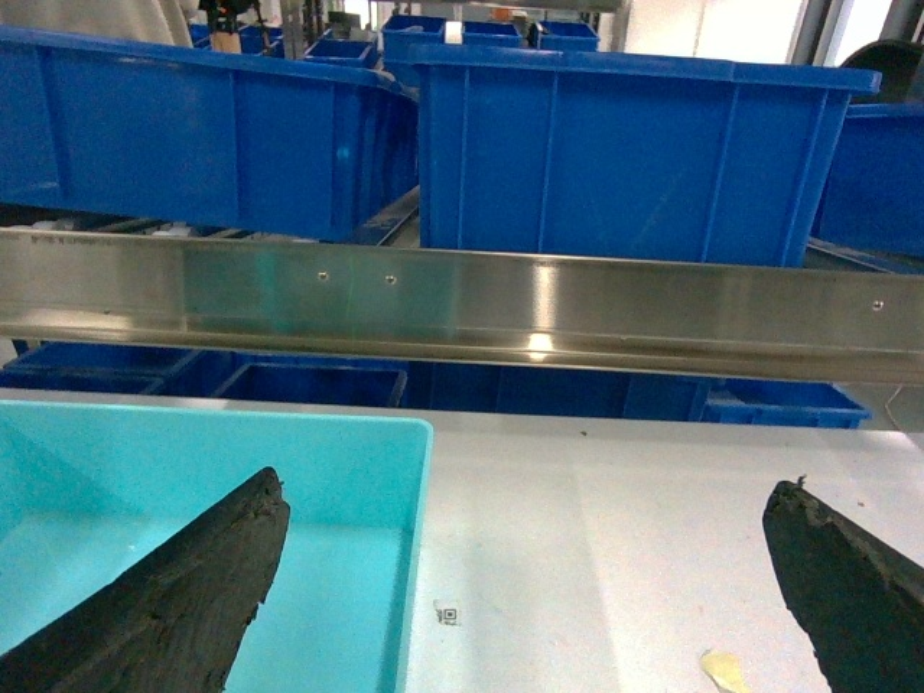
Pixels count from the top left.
- Which horizontal direction in the frame leads the royal-blue crate @ column 703, row 169 to the steel shelf rail @ column 91, row 288?
- left
- Quick check: is the royal-blue crate @ column 703, row 169 more than 30 centimetres wide? Write 1 for yes and 0 for no.
- 0
- Toward the steel shelf rail @ column 91, row 288 in the image: is the royal-blue crate @ column 703, row 169 moved up or down?
- down
